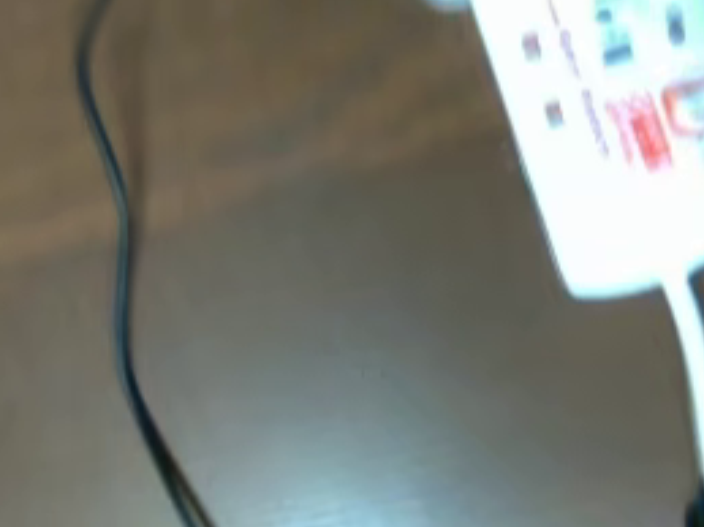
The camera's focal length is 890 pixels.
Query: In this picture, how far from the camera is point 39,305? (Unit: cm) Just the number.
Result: 34.8
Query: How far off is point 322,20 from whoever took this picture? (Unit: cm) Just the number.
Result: 32.3
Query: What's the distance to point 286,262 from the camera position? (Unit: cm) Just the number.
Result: 33.2
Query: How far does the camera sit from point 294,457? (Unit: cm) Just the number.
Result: 33.8
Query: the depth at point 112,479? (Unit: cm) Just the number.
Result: 35.0
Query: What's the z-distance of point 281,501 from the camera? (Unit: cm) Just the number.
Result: 34.1
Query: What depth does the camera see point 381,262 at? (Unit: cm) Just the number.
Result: 32.7
